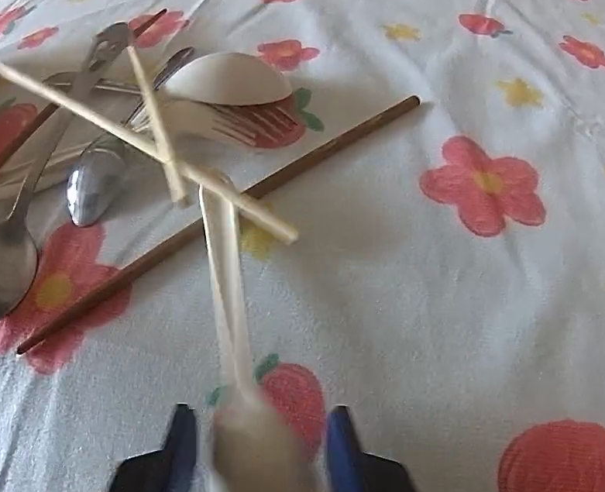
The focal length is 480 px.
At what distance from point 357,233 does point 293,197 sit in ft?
0.100

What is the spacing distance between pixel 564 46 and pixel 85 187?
311 mm

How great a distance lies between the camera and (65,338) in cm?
15.4

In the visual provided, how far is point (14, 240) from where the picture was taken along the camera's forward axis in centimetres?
17.7

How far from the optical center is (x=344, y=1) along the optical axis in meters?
0.306

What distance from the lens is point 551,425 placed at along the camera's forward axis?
0.130 metres

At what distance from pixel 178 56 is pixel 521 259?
21.7 centimetres

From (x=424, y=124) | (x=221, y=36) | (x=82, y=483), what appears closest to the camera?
(x=82, y=483)

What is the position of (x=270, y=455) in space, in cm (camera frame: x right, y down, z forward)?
(-0.7, 5.1, 10.7)

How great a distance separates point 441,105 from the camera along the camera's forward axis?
22.6cm

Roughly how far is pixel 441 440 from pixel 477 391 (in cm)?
2.0

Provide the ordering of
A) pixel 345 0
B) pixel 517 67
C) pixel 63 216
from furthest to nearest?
pixel 345 0, pixel 517 67, pixel 63 216

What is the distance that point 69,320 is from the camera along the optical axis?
0.157 meters

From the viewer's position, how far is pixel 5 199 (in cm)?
19.3

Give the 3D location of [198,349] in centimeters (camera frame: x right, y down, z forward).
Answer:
(-3.4, 3.3, 15.1)

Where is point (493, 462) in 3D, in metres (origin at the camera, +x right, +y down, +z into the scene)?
(0.059, 0.063, 0.124)

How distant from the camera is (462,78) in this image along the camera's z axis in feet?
0.794

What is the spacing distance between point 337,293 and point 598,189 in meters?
0.138

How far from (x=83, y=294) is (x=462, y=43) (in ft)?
0.839

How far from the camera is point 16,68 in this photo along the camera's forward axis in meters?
0.289

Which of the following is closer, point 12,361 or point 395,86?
point 12,361

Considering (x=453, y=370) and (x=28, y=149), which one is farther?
(x=28, y=149)

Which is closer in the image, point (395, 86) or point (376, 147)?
point (376, 147)
